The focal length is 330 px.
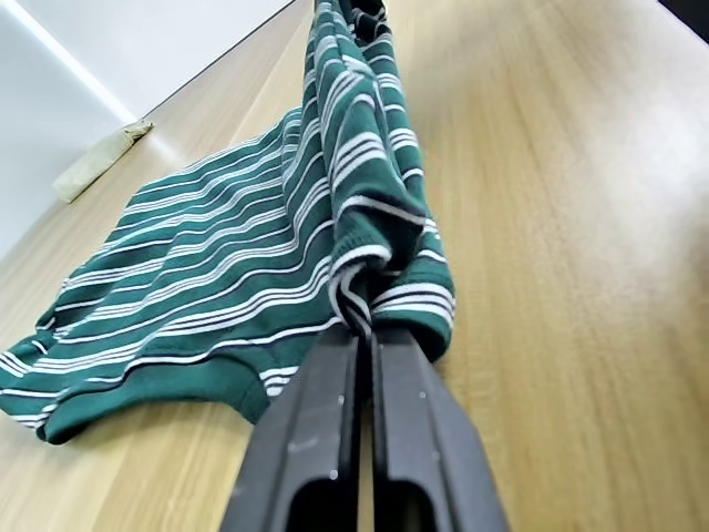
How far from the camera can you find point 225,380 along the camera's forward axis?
122mm

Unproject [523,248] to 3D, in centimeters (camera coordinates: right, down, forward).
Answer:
(5.7, -1.4, 11.6)

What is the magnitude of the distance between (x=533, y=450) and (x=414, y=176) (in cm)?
9.6

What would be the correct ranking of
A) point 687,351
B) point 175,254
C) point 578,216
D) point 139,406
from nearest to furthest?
point 687,351
point 578,216
point 139,406
point 175,254

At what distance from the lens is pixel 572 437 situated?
8.1 cm

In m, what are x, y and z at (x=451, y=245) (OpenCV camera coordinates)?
(0.037, -0.017, 0.132)

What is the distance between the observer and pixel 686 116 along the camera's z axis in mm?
113

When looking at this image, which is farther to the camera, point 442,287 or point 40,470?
point 40,470

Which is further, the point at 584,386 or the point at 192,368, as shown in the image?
the point at 192,368

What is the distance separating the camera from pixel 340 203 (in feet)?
0.30

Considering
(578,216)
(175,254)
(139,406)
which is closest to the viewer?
(578,216)

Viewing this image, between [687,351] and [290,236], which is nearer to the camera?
[687,351]

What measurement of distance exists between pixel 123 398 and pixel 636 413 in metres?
0.18

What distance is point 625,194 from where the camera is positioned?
0.11m

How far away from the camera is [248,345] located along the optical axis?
123mm

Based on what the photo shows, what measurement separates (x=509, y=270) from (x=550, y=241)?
17mm

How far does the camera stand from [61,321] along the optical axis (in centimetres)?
22.1

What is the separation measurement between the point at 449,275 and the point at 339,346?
0.04 meters

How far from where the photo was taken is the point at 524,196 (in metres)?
0.13

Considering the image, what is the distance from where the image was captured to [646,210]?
10.3cm

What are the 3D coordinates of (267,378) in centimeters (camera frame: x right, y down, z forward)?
(-3.0, 3.0, 11.2)

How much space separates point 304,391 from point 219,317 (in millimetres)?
89

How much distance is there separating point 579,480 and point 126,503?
16.0cm
